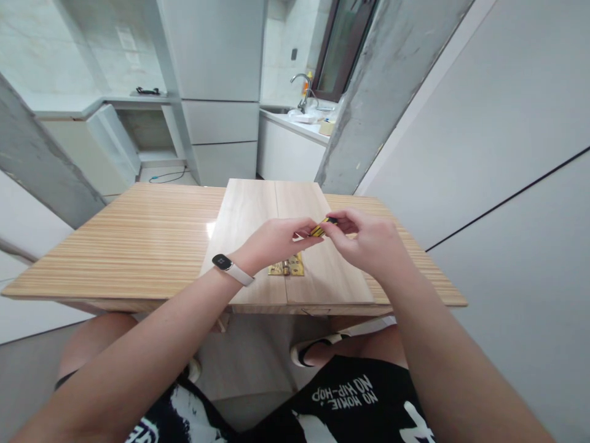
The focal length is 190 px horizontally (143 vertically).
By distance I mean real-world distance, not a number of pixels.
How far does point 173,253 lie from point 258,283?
0.20 metres

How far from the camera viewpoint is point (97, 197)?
1.860 feet

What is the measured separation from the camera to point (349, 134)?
756 mm

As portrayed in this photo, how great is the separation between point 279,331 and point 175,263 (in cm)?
79.9

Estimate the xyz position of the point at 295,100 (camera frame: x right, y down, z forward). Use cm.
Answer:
(-0.4, -162.4, 192.4)

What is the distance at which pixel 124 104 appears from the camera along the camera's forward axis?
141.7 cm

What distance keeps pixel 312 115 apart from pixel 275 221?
1.29 meters

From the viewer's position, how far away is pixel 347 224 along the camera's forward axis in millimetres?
314

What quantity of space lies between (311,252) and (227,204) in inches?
12.02

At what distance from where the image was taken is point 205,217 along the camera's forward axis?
492 mm

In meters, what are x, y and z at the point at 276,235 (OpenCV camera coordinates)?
(-0.028, 0.027, 0.285)

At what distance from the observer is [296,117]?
117.7 centimetres

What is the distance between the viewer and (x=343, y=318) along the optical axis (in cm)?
103.3

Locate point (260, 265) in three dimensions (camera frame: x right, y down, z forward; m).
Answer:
(-0.052, 0.086, 0.279)

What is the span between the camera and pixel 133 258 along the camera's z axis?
36.4 centimetres

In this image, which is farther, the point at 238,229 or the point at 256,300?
the point at 238,229

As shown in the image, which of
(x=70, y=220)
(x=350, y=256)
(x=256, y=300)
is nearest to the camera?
(x=350, y=256)

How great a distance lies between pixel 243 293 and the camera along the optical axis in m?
0.35

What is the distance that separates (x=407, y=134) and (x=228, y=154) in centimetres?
126.2

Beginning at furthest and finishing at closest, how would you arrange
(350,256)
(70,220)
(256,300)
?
(70,220) > (256,300) > (350,256)

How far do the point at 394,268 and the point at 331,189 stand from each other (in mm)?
772
